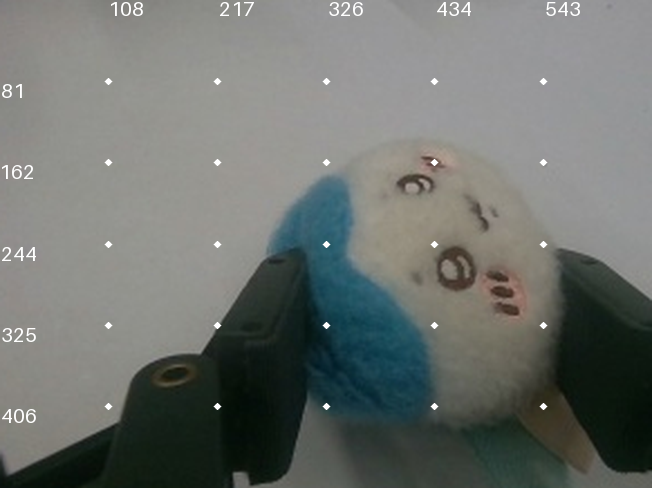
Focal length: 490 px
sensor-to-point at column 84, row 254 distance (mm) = 152
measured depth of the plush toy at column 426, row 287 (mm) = 71
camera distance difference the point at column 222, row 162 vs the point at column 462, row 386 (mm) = 98
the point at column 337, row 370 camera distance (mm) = 76
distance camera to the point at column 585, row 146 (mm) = 158
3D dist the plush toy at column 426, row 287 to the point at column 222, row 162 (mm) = 115
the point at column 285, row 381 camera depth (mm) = 67
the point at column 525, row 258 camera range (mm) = 76
